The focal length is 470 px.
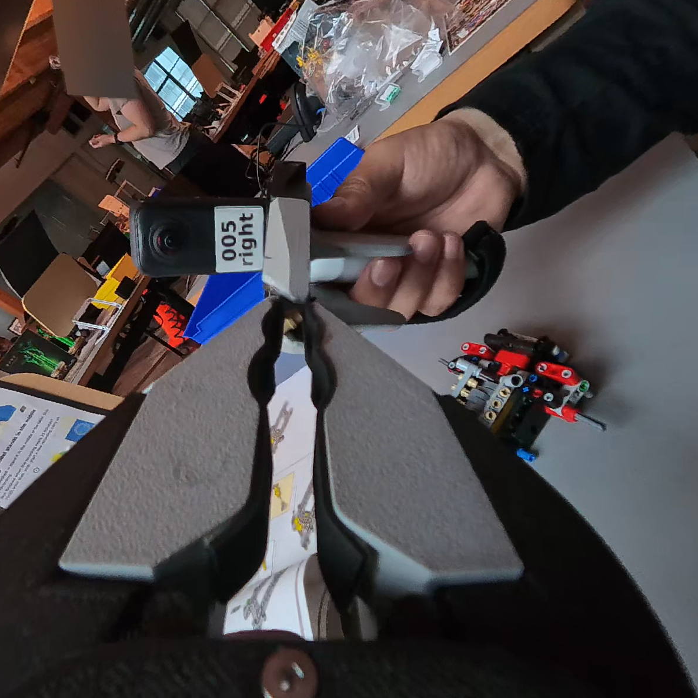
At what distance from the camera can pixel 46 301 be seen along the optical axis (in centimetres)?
182.7

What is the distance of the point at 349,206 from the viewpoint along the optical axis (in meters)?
0.220

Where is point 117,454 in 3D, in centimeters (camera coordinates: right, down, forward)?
(-4.0, 1.8, 7.7)

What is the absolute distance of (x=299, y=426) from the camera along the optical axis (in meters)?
0.483

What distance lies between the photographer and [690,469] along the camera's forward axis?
238 millimetres

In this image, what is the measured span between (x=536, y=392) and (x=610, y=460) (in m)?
0.048

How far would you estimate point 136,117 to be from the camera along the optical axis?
2317 mm

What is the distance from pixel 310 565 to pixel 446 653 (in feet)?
0.894

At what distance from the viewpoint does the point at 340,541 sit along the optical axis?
71mm

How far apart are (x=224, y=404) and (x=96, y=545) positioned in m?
0.034

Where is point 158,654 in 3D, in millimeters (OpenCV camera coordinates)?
(-21, 33, 49)

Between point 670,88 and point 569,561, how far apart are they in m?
0.301

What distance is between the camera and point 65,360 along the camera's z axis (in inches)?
75.45

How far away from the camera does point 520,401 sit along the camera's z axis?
0.296 metres

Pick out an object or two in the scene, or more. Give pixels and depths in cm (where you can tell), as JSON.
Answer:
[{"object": "instruction booklet", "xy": [284, 451]}, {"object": "blue bin", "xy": [226, 304], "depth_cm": 58.7}, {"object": "small tan pin", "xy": [291, 321]}]
